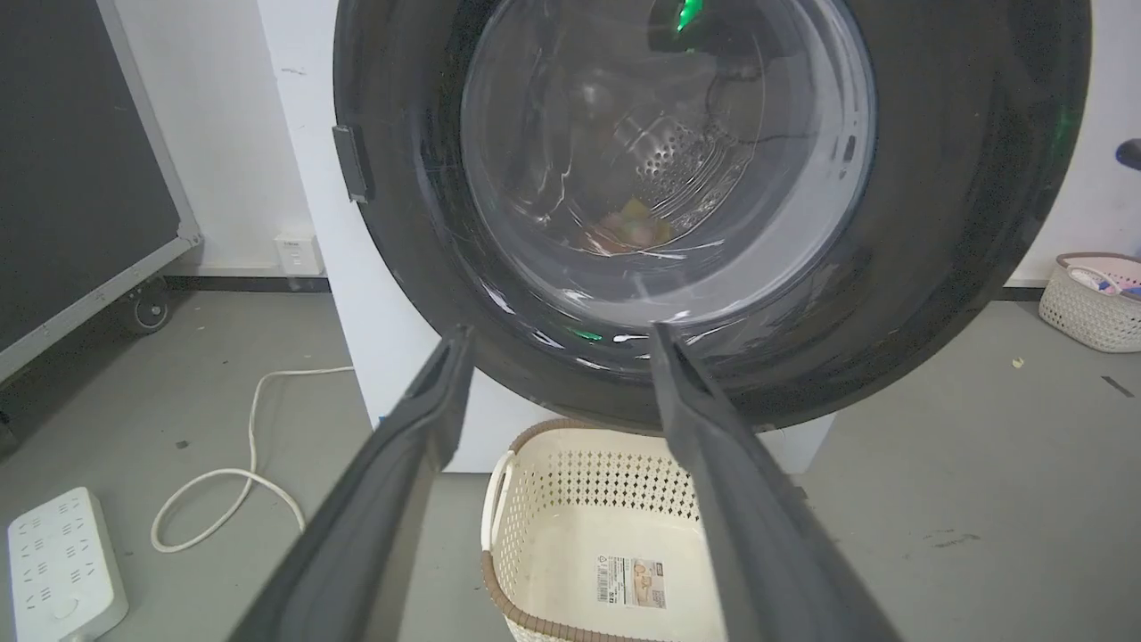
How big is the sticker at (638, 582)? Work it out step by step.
True size ≈ 8.2 cm
Edge pixels: (597, 579), (664, 584)
Size in the image = sqrt((664 - 597)^2 + (584 - 579)^2) = 67 px
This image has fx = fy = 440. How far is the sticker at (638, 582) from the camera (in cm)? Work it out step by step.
Depth = focal length * true size / size in the image = 440 * 8.2 / 67 = 53.9 cm
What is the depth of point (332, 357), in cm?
88.9
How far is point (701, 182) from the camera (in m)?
0.44
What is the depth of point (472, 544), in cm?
56.7
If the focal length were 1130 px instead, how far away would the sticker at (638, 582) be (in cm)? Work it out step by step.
Depth = focal length * true size / size in the image = 1130 * 8.2 / 67 = 138.3 cm
